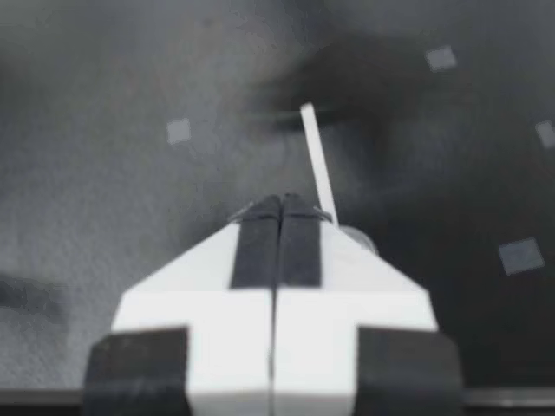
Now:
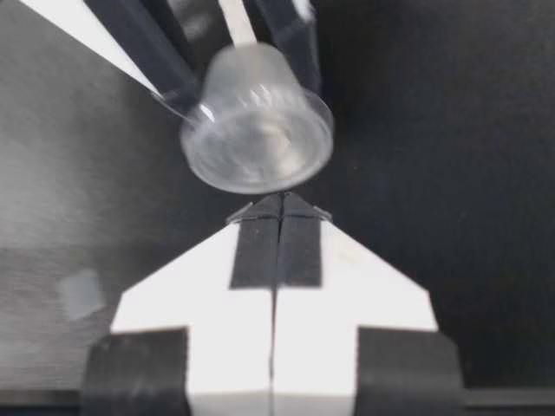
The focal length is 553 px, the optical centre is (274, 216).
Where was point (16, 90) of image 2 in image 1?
[177, 193]
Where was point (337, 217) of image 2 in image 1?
hidden
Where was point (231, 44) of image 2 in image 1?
[316, 192]
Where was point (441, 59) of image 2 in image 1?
[435, 223]
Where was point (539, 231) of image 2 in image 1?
[477, 325]
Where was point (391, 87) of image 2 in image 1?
[405, 233]
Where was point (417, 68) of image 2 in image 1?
[421, 225]
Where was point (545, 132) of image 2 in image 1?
[487, 272]
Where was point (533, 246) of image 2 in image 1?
[473, 333]
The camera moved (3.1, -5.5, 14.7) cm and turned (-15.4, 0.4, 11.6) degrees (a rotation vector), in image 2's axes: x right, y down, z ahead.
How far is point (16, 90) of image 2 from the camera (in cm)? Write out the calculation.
Match in image 1: (177, 193)
Lens distortion: small
With the camera's turn undone = (177, 193) rotated by (15.4, -0.4, -11.6) degrees = (150, 62)
Parallax in x = 150 - 16 = 134 px
Pixels from centre = 150 - 274 = -124 px
Depth = (focal length * move right - pixels from centre * move ahead) / parallax = (553 * 3.1 - (-124) * 14.7) / 134 = (1714.3 - (-1822.8)) / 134 = 3537.1 / 134 = 26.4 cm
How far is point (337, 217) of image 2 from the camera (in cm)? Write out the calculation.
Match in image 1: hidden, so can't triangulate
Depth by eye ≈ 20.9 cm
